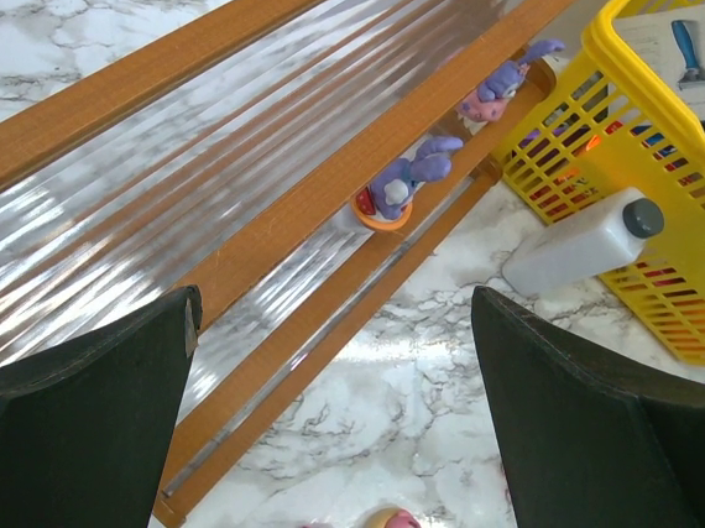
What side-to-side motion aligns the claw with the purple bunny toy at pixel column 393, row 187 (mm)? 30 to the right
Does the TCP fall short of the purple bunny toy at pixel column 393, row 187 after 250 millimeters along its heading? No
